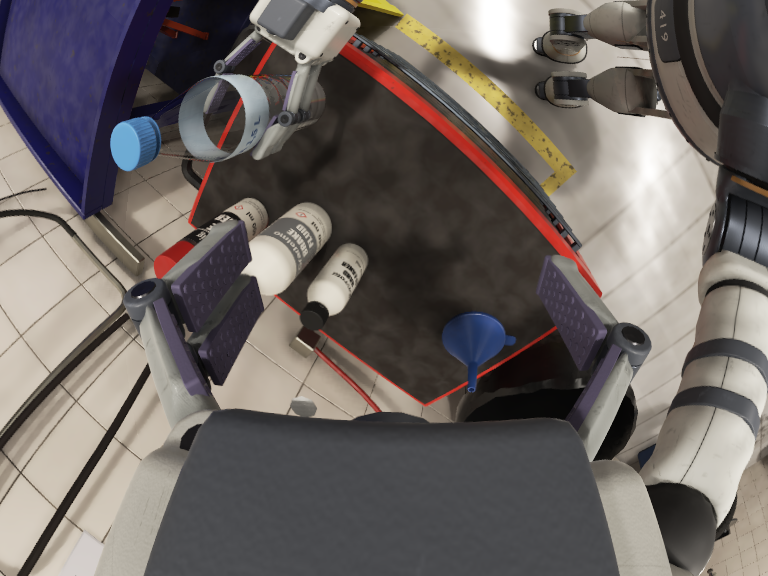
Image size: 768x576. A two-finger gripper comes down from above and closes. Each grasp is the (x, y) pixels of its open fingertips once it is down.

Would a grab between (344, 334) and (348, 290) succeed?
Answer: No

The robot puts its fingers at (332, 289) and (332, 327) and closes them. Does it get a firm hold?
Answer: Yes

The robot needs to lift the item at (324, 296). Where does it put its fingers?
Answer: [[305, 291], [339, 314]]

